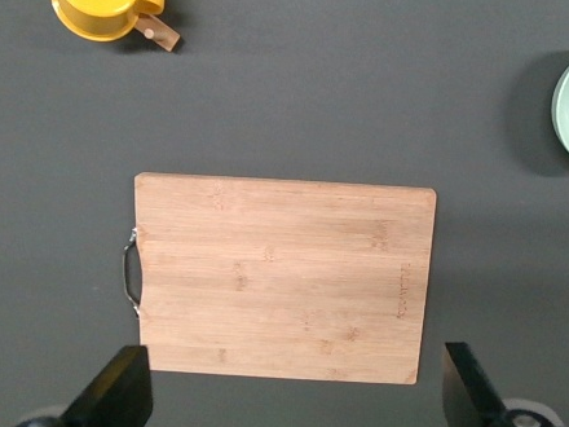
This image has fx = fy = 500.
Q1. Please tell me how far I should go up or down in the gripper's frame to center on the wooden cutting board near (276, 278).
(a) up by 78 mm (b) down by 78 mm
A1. (b)

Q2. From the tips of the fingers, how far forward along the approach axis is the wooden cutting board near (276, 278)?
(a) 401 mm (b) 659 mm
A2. (a)

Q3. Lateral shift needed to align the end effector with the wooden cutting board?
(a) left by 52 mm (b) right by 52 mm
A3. (a)

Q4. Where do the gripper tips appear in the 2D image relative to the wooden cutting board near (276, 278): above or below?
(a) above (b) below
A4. (b)

